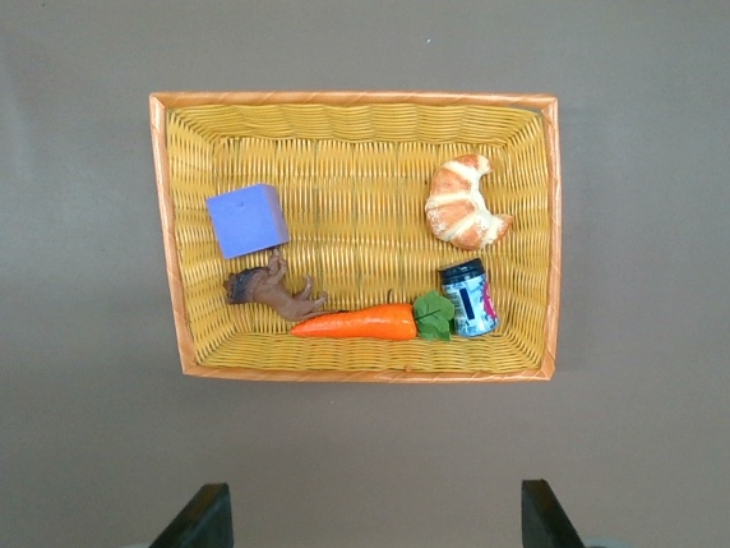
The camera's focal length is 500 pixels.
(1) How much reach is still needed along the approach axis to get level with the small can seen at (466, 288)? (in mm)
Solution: 352 mm more.
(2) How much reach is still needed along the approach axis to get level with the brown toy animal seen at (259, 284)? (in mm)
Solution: 376 mm more.
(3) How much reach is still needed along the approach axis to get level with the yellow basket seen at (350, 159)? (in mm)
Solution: 394 mm more.
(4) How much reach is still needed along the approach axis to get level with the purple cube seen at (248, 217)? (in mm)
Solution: 341 mm more.
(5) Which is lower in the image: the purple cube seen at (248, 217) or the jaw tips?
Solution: The jaw tips are lower in the image.
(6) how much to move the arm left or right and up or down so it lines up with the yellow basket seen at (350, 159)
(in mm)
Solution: The offset is 52 mm to the left and 177 mm up.
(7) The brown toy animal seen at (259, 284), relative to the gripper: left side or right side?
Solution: I'd say left.
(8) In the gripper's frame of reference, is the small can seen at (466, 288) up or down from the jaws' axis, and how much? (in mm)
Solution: The gripper's vertical error to the small can seen at (466, 288), expressed in its own frame, is 40 mm up.
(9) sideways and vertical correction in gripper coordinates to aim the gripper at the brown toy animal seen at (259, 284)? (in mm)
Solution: Aligning the claw with the brown toy animal seen at (259, 284) in gripper coordinates takes 149 mm to the left and 43 mm up.
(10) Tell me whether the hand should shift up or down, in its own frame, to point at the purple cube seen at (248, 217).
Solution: For pointing at the purple cube seen at (248, 217), the required vertical shift in the gripper's frame is up.
